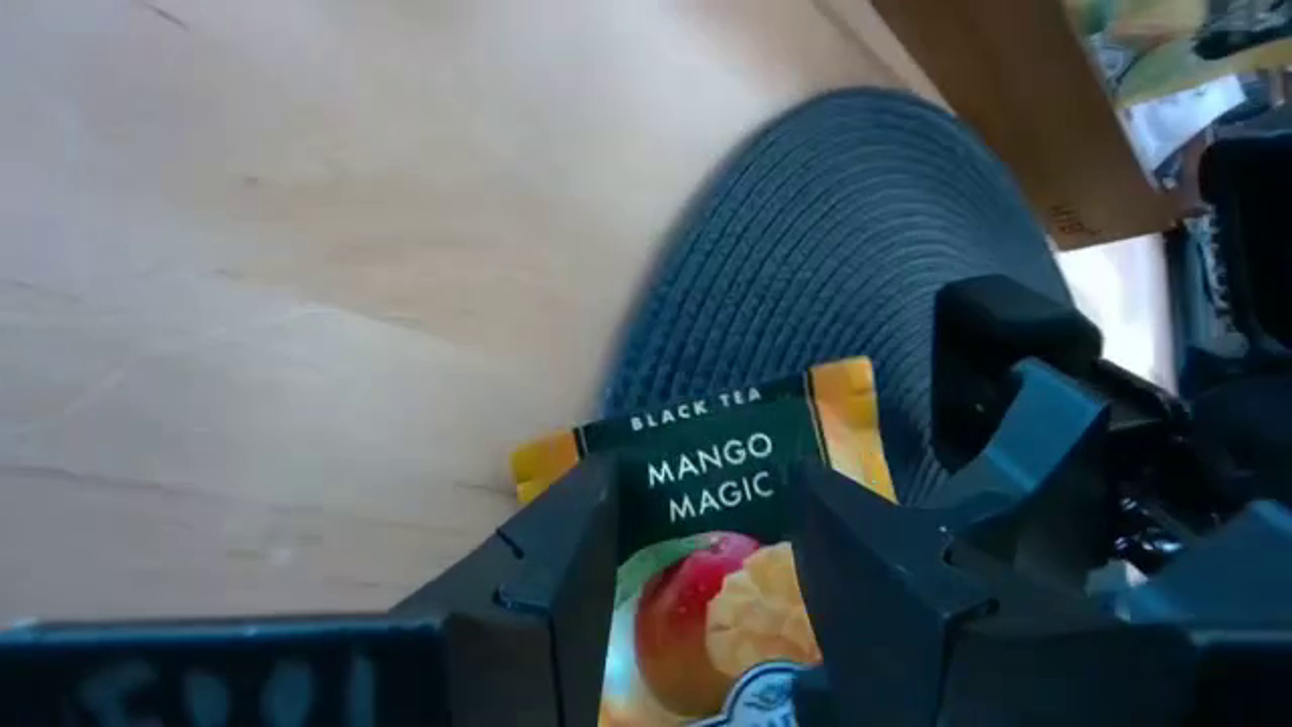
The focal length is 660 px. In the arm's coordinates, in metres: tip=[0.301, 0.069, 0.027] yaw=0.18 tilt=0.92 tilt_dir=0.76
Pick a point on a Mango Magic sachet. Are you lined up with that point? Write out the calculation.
Mango Magic sachet: at (737, 528)
Going straight down, the gripper lands at: (698, 483)
Error right in the image ~ 0.006 m
Error up in the image ~ -0.007 m
Image right, in the arm's axes = (cos(yaw), sin(yaw)) = (cos(0.18), sin(0.18)) = (0.984, 0.179)
Image up, in the arm's axes = (-sin(yaw), cos(yaw)) = (-0.179, 0.984)
Move = error right * image right + error up * image up = 0.006 * (0.984, 0.179) + (-0.007) * (-0.179, 0.984) = (0.007, -0.006) m
Goal = tip + move = (0.301, 0.069) + (0.007, -0.006) = (0.308, 0.063) m
Distance to move = sqrt(0.007**2 + (-0.006)**2) = 0.009 m
Lined up (within 0.02 m)? 0.009 < 0.02, so yes
